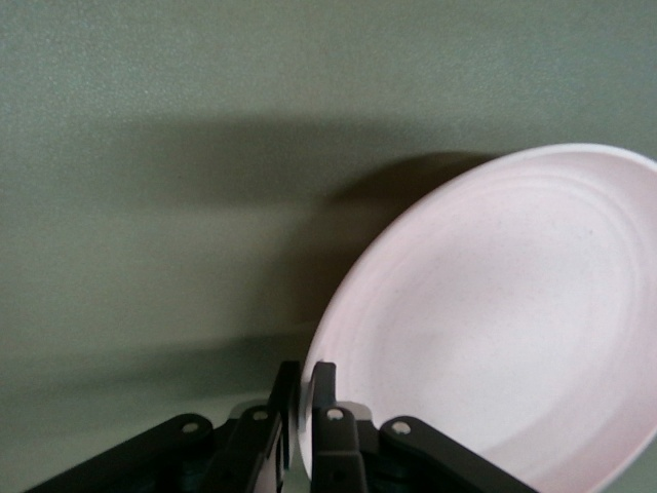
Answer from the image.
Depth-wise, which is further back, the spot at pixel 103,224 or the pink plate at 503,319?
the pink plate at 503,319
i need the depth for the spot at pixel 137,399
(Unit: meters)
about 0.158 meters
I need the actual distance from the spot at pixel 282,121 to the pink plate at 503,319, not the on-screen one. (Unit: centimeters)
about 13.2 centimeters
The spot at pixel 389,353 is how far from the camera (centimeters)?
about 17.5 centimeters
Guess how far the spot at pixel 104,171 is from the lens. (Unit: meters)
about 0.132 meters
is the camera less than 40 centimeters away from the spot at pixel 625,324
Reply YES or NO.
YES
